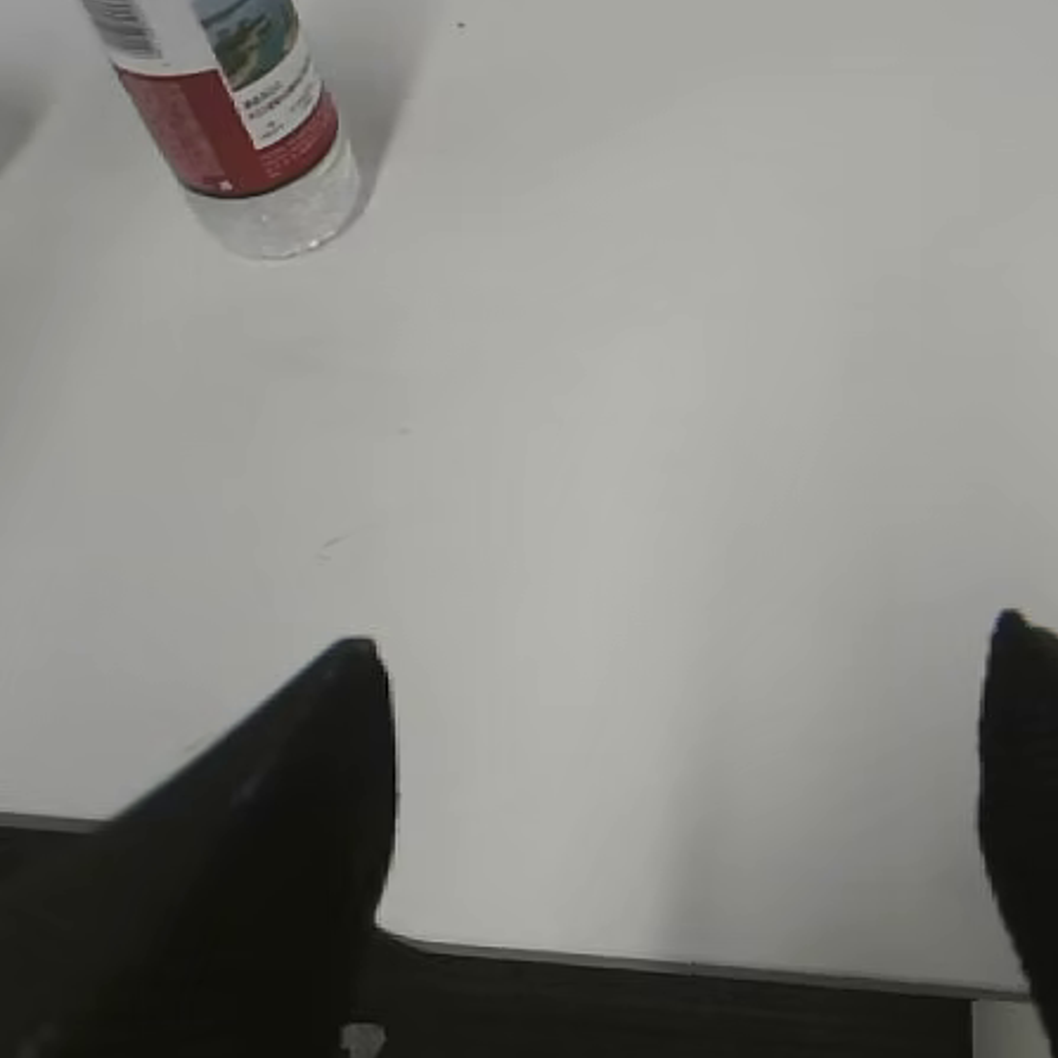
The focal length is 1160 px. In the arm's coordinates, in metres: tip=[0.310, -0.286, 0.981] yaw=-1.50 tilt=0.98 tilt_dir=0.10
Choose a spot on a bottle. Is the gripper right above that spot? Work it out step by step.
Bottle: at (195, 17)
Where the gripper would land: (715, 1000)
Gap right in the image ~ -0.152 m
Gap up in the image ~ 0.273 m
Image right, in the arm's axes = (cos(yaw), sin(yaw)) = (cos(-1.50), sin(-1.50)) = (0.071, -0.997)
Image up, in the arm's axes = (-sin(yaw), cos(yaw)) = (0.997, 0.071)
Move = gap right * image right + gap up * image up = -0.152 * (0.071, -0.997) + 0.273 * (0.997, 0.071) = (0.261, 0.171) m
Goal = tip + move = (0.310, -0.286) + (0.261, 0.171) = (0.571, -0.115) m
Length of the move = sqrt(0.261**2 + 0.171**2) = 0.312 m
Lined up (within 0.02 m)? 0.312 >= 0.02, so no
